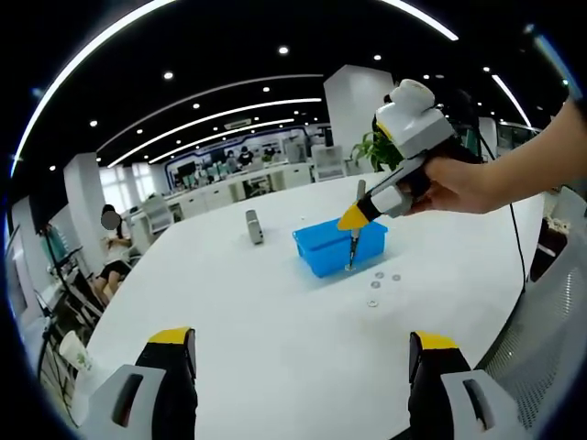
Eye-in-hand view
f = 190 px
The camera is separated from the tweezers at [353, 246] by 0.256 metres.
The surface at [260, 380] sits 0.179 metres from the camera.
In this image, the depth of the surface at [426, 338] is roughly 0.079 metres.
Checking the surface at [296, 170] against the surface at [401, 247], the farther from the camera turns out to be the surface at [296, 170].
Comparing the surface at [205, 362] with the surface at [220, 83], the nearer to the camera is the surface at [205, 362].
